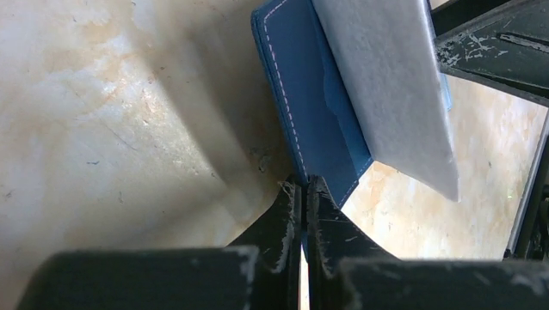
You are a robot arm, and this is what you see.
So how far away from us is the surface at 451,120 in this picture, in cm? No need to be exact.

27 centimetres.

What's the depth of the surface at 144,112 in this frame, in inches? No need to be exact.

5 inches.

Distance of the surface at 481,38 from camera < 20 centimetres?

Yep.

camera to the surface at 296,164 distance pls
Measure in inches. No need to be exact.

5 inches.

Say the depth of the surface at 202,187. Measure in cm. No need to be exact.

14 centimetres.

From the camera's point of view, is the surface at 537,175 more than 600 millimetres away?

Nope.

